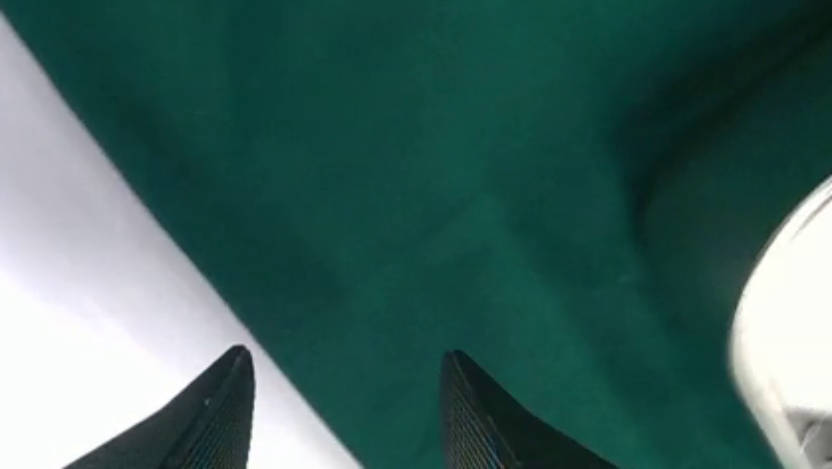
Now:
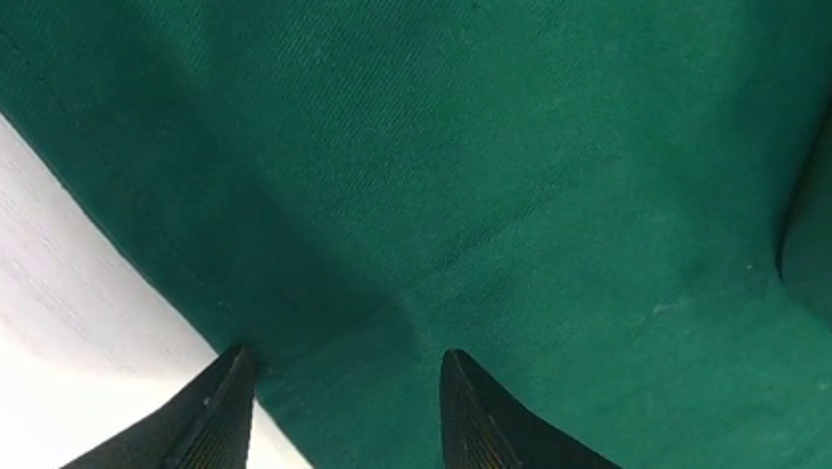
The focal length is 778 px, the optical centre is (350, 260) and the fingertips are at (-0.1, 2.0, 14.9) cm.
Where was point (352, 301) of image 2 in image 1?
[324, 285]
